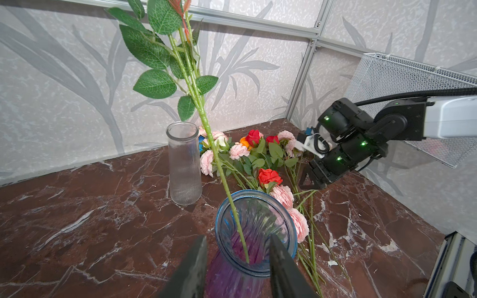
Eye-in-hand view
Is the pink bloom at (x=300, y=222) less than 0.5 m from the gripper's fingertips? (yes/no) yes
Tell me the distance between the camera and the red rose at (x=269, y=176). 0.503 m
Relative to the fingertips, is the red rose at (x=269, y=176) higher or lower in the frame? higher
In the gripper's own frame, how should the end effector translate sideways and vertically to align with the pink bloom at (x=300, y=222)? right 0.148 m, down 0.227 m
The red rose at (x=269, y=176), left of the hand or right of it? right
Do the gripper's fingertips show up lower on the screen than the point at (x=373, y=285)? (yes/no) no
